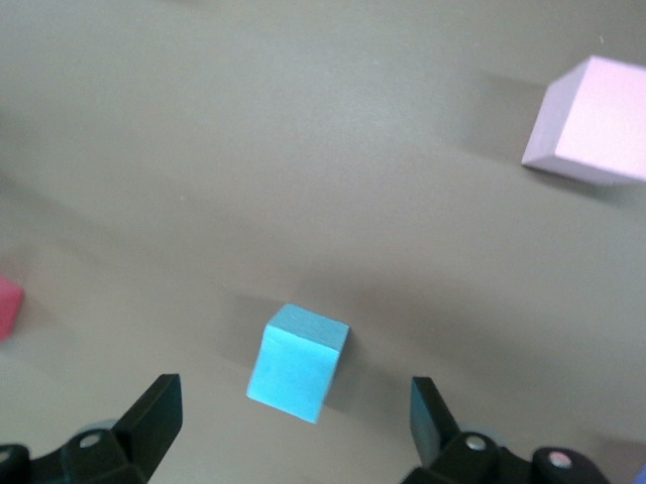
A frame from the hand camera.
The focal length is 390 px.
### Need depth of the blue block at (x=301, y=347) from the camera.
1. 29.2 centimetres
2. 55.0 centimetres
1.

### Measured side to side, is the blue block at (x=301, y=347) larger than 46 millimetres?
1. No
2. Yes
2.

